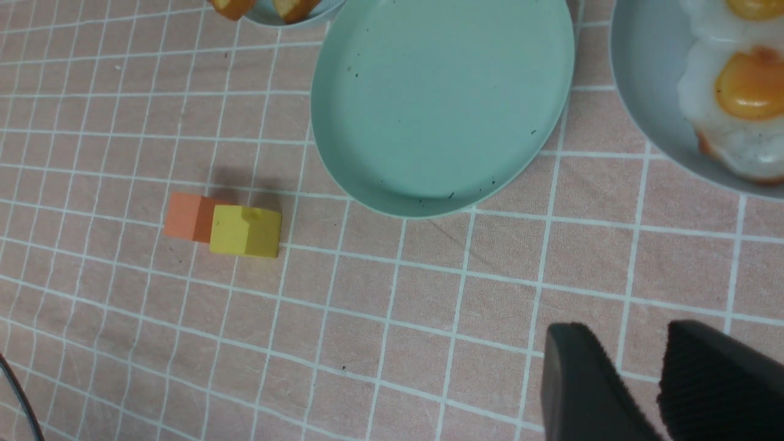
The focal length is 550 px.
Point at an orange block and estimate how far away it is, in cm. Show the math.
Position in the image: (188, 216)
Endpoints: (192, 240), (201, 196)
Size in pixels = √((201 − 192)² + (240 − 196)²) = 45 px
Actual size ≈ 3.4 cm
Depth = focal length × actual size / size in pixels = 550 × 3.4 / 45 = 41.6 cm
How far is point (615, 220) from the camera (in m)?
0.311
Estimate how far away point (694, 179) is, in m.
0.296
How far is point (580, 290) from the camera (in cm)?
31.4
